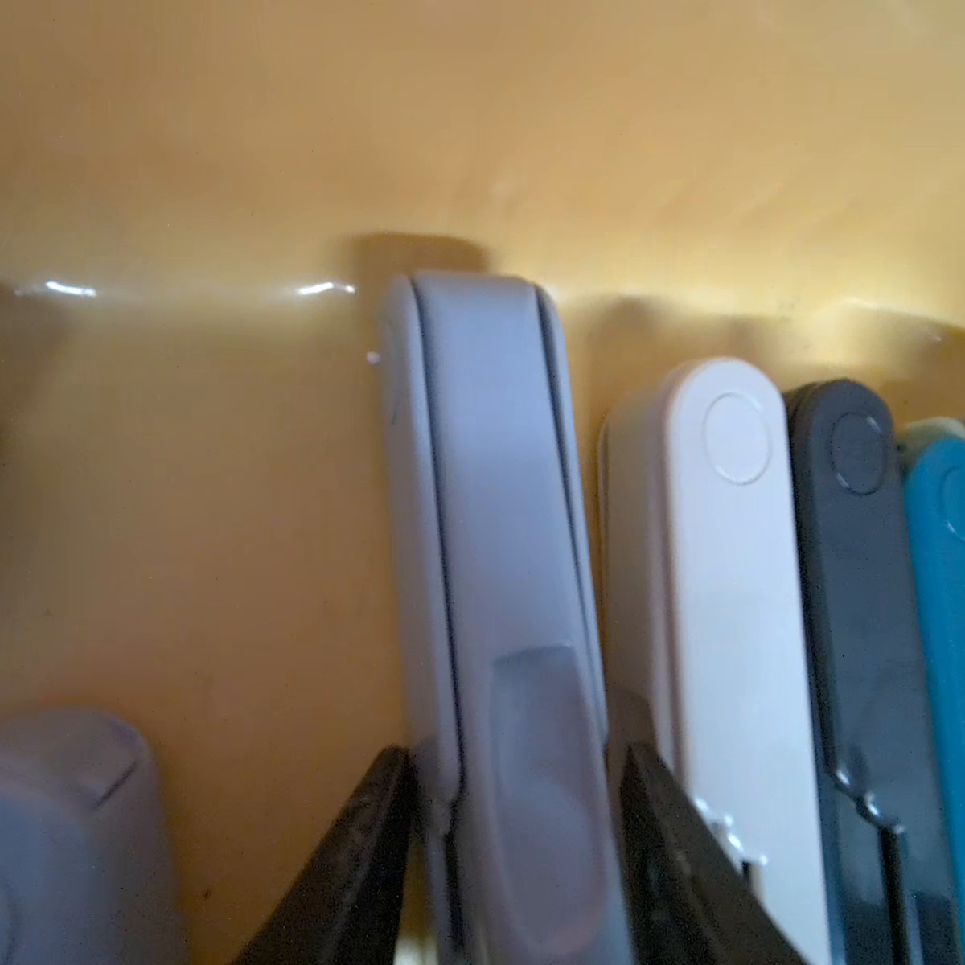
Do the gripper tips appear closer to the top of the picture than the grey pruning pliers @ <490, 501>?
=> No
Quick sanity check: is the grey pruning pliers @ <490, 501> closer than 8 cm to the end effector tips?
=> Yes
